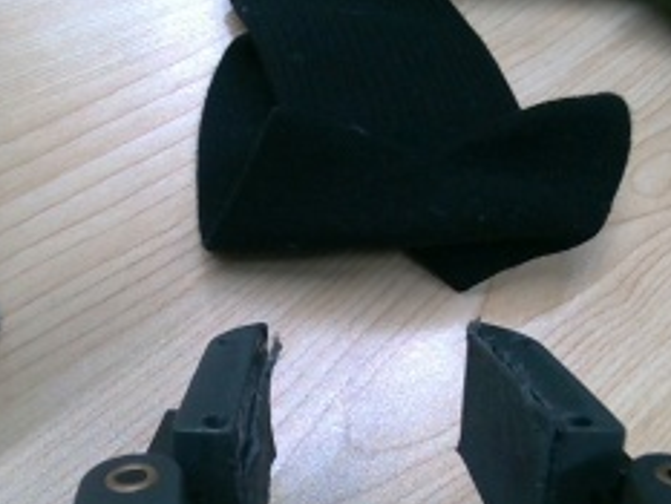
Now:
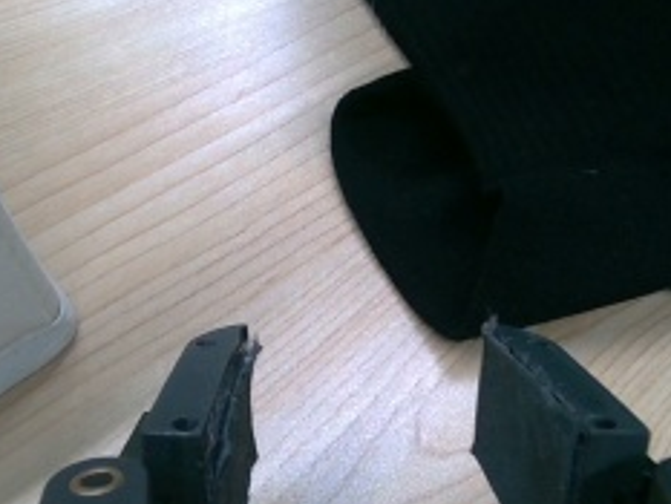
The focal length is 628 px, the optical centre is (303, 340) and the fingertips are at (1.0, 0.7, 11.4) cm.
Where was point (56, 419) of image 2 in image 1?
out of view
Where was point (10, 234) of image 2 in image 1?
out of view
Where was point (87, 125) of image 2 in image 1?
[17, 112]
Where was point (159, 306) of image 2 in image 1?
[88, 301]
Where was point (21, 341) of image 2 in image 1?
out of view
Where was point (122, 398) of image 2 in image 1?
[45, 397]
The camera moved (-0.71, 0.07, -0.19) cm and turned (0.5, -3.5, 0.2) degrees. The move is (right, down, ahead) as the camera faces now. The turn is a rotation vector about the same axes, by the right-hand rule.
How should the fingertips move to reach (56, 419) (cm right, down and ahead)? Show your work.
In image 1: out of view, so can't triangulate
Depth by eye ≈ 14.4 cm
Right of the camera = (x - centre x) * depth / focal length = (56 - 303) * 14.4 / 628 = -5.7 cm
Down from the camera = (y - centre y) * depth / focal length = (419 - 340) * 14.4 / 628 = 1.8 cm
From the fingertips = (right, down, depth) - fingertips = (-5.7, 1.8, 14.4) - (1.0, 0.7, 11.4) = (-6.7, 1.1, 3.0) cm
Between the fingers? no
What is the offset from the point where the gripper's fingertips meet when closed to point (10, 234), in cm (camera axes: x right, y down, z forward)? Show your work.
In image 1: out of view, so can't triangulate
Depth by eye ≈ 12.2 cm
Right of the camera = (x - centre x) * depth / focal length = (10 - 303) * 12.2 / 628 = -5.7 cm
Down from the camera = (y - centre y) * depth / focal length = (234 - 340) * 12.2 / 628 = -2.1 cm
From the fingertips = (right, down, depth) - fingertips = (-5.7, -2.1, 12.2) - (1.0, 0.7, 11.4) = (-6.7, -2.8, 0.8) cm
Between the fingers? no
